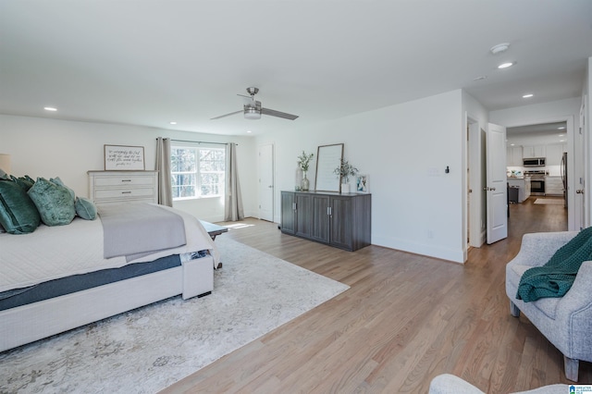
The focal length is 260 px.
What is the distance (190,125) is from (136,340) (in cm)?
455

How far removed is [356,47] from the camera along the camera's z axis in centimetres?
227

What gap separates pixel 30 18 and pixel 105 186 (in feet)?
13.0

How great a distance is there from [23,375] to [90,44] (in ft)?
8.01

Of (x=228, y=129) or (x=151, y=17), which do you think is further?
(x=228, y=129)

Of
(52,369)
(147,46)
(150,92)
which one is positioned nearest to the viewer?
(52,369)

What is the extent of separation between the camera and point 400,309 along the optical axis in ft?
7.82

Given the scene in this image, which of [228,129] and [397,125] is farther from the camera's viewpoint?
[228,129]

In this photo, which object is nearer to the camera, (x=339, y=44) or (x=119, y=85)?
(x=339, y=44)

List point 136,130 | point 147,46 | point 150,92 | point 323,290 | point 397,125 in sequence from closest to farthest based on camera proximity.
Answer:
point 147,46, point 323,290, point 150,92, point 397,125, point 136,130

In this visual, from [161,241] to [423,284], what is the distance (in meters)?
2.77

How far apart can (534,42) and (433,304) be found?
247 cm

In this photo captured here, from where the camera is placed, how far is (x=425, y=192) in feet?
12.7

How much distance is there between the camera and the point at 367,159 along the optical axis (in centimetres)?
458

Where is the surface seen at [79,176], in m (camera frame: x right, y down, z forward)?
(-4.19, -0.40, 5.01)

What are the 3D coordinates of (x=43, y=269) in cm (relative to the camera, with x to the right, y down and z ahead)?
(-181, 52, 186)

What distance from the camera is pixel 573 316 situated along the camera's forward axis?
1.44 meters

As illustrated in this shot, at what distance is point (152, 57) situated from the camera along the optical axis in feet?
7.91

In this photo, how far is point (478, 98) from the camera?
3924 mm

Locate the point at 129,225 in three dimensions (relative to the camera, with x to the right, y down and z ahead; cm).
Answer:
(-146, 25, 228)

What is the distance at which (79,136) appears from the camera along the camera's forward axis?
499 centimetres

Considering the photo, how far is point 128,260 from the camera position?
7.26ft

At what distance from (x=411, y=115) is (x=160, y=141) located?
16.8 ft
